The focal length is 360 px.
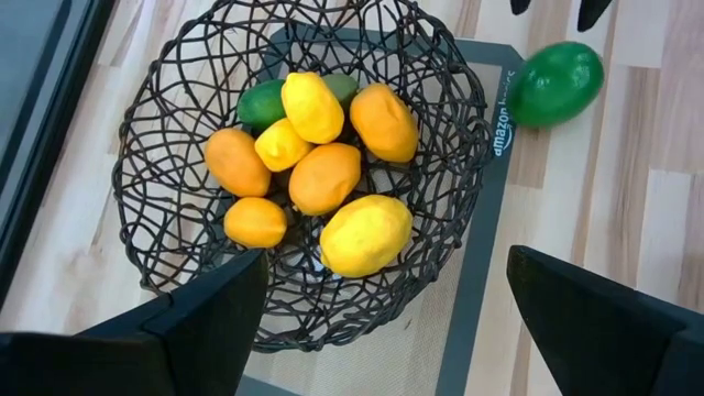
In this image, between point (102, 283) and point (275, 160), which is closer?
point (275, 160)

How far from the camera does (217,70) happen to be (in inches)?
17.38

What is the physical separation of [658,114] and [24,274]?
28.57 inches

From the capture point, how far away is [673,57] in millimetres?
339

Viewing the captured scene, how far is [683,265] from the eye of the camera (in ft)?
1.001

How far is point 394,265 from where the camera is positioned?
0.344 m

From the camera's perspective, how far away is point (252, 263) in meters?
0.093

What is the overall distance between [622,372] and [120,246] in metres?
0.484

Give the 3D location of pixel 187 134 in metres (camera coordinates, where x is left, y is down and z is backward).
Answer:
(0.205, -0.082, -0.434)

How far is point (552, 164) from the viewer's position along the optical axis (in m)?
0.342

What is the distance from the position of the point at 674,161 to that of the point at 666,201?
40 millimetres

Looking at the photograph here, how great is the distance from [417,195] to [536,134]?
0.131 m

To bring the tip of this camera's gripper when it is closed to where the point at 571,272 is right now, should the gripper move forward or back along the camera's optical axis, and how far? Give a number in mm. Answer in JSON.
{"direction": "back", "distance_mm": 25}

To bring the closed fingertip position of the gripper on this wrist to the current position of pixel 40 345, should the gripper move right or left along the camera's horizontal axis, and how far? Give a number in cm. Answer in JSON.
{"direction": "left", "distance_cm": 4.5}

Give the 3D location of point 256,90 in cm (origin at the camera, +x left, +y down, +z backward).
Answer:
(9.8, -11.1, -35.4)

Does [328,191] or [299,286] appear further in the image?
[299,286]

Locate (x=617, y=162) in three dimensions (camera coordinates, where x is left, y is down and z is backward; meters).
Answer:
(-0.246, -0.037, -0.331)

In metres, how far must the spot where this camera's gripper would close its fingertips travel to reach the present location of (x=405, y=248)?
0.241

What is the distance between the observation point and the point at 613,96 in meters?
0.343

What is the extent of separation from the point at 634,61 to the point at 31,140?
2.277ft

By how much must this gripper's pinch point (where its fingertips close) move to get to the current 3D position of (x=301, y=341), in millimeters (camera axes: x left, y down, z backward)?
(48, 80, -142)

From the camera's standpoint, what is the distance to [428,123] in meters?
0.363

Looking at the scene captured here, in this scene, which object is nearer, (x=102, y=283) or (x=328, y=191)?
(x=328, y=191)

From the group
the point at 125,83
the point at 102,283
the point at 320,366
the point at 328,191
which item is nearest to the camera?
the point at 328,191

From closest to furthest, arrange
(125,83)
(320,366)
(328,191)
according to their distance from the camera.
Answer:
1. (328,191)
2. (320,366)
3. (125,83)

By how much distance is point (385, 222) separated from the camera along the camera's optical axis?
11.51 inches

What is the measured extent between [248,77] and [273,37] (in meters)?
0.059
